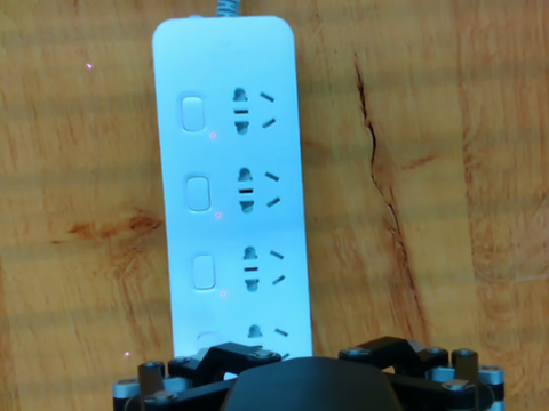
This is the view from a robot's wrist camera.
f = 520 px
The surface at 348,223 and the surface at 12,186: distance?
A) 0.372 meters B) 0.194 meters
B
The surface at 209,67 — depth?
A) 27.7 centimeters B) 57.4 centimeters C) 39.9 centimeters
A
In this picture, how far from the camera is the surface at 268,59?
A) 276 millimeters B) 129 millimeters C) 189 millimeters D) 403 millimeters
A
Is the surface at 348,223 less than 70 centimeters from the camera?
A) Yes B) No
A
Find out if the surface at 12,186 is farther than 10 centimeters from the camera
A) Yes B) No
A
